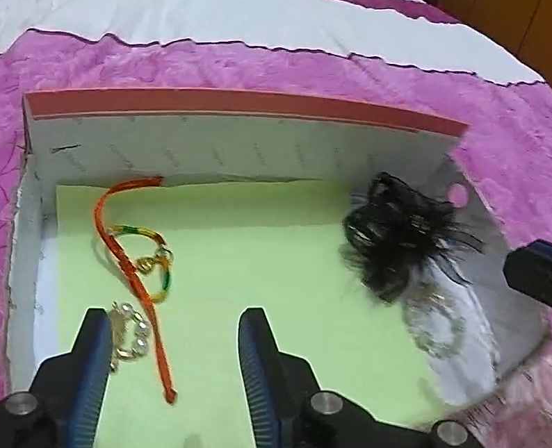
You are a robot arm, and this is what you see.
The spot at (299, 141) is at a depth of 239 millimetres.
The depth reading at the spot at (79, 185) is 213 millimetres.
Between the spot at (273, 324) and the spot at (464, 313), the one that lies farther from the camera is the spot at (464, 313).
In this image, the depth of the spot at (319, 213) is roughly 275 millimetres.
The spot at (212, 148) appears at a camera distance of 226 millimetres.
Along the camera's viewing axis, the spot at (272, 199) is 262 millimetres out.
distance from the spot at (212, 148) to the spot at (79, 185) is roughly 76 millimetres
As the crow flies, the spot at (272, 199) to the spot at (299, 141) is 42 millimetres.
